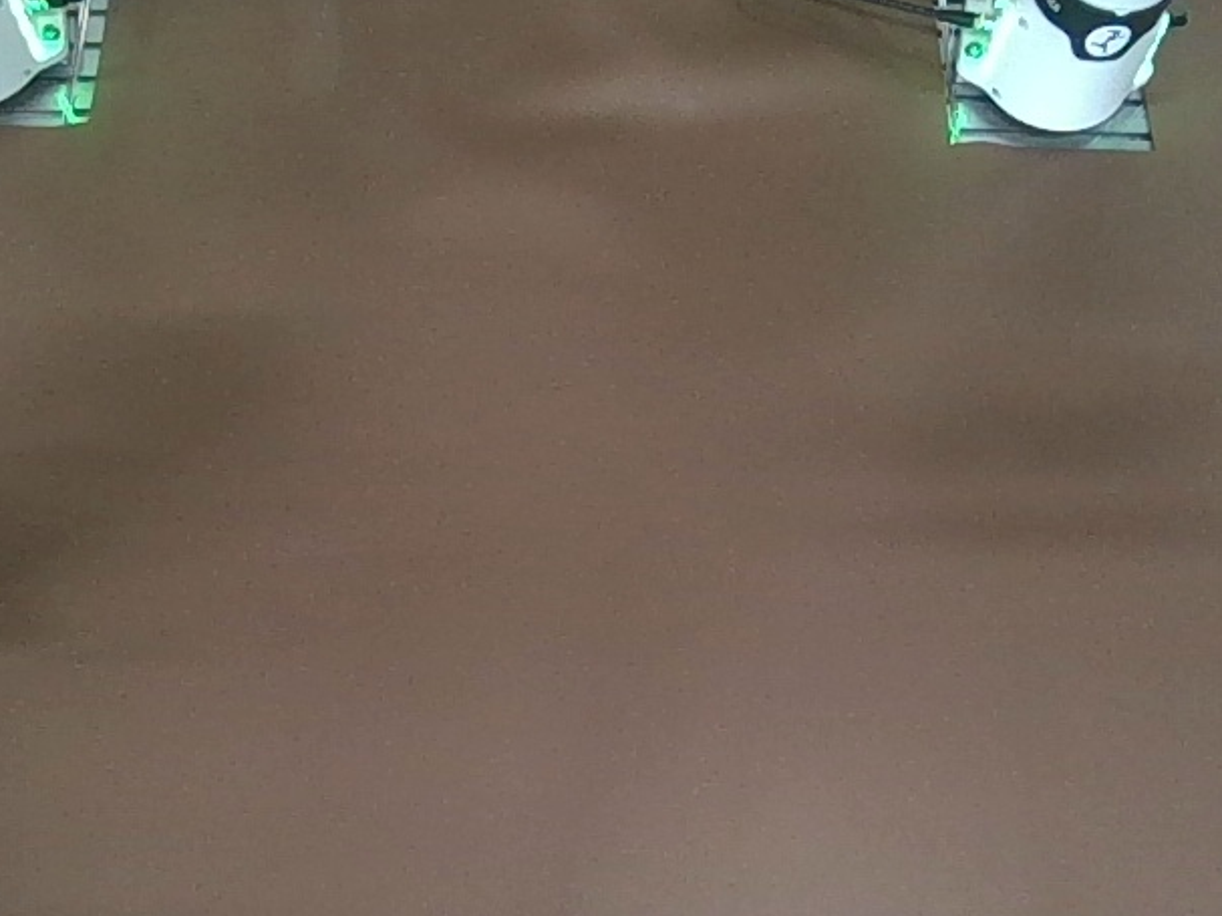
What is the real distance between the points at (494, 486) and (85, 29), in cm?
62.8
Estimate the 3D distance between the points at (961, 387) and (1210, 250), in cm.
27.9
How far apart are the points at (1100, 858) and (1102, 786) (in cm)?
5.7
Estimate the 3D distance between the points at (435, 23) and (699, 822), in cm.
79.7
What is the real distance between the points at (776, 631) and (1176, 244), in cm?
53.9
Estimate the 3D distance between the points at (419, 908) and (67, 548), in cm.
42.7
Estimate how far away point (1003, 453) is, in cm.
113.9
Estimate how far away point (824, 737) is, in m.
1.061
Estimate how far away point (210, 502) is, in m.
1.127
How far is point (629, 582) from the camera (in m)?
1.103
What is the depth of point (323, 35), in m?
1.273
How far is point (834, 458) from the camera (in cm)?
113.9
